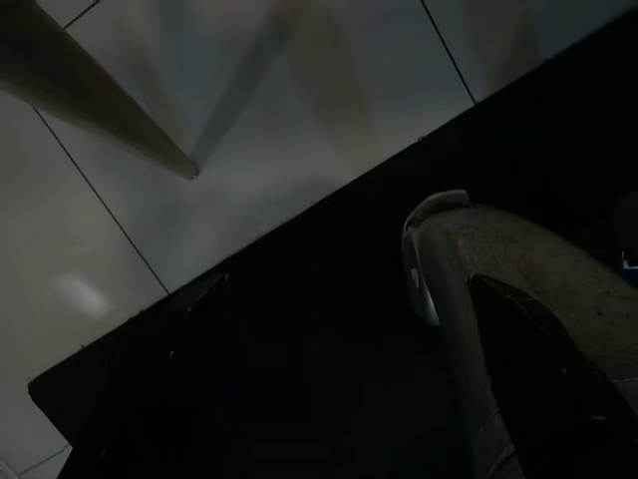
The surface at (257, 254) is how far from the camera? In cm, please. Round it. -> 49 centimetres
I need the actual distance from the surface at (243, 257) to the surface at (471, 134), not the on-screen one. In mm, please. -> 312 millimetres
